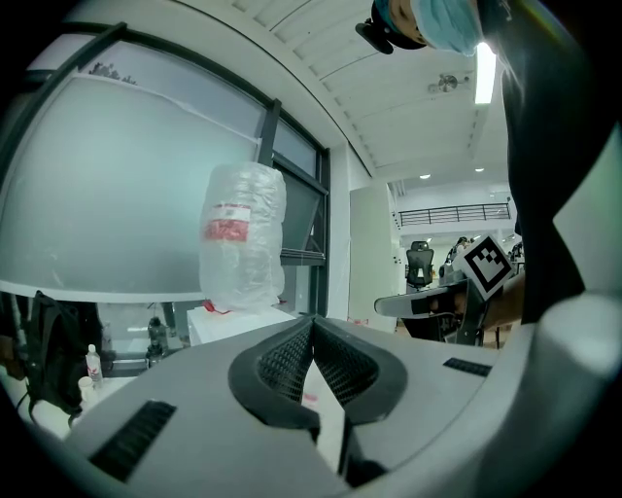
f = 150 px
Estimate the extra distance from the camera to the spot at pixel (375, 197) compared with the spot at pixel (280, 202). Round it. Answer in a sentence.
It's 3 feet deeper.
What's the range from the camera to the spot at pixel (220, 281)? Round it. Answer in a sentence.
The camera is 1 foot from the spot at pixel (220, 281).
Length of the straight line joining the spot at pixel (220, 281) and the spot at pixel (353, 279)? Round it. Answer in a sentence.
The distance is about 5 feet.
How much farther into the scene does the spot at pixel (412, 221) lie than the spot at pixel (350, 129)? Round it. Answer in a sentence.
The gap is 16 feet.
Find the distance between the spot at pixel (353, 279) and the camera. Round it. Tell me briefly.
Approximately 5 feet.
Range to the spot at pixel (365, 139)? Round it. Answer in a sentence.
The spot at pixel (365, 139) sits about 7 feet away.
